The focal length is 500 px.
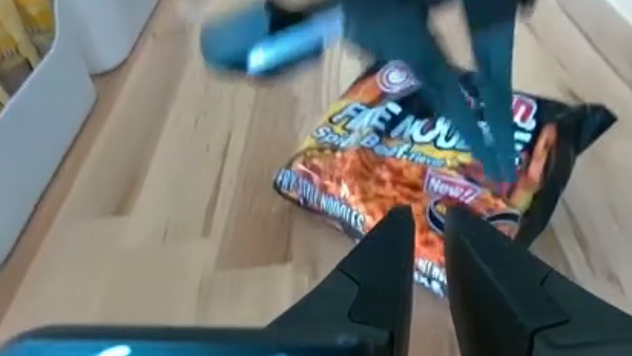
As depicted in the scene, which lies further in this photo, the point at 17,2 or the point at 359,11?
the point at 17,2

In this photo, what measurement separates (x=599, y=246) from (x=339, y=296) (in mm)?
207

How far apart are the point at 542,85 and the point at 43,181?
31.7cm

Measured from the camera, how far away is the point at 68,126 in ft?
1.119

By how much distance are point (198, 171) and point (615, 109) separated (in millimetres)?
262

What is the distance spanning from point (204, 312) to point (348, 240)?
0.074m

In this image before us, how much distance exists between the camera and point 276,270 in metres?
0.248

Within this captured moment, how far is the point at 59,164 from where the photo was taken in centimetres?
32.8

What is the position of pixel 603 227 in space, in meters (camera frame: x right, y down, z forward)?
(0.143, 0.025, 0.231)

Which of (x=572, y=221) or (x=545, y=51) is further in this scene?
(x=545, y=51)

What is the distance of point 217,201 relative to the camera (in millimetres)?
288

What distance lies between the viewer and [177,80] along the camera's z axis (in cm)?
38.6

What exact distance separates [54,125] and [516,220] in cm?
27.8

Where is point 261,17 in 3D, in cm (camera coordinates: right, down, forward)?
(-2.0, -6.0, 18.7)

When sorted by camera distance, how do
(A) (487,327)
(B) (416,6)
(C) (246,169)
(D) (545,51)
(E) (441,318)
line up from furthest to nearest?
1. (D) (545,51)
2. (C) (246,169)
3. (E) (441,318)
4. (B) (416,6)
5. (A) (487,327)

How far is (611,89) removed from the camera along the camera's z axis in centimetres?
30.4

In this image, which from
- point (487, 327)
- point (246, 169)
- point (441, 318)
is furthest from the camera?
point (246, 169)

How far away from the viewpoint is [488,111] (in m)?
0.168

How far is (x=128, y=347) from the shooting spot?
0.123 feet

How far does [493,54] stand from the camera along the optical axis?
0.164 m

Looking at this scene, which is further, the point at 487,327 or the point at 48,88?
the point at 48,88

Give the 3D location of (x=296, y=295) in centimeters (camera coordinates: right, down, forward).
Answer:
(-0.8, 5.4, 23.6)

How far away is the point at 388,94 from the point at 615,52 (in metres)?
0.211
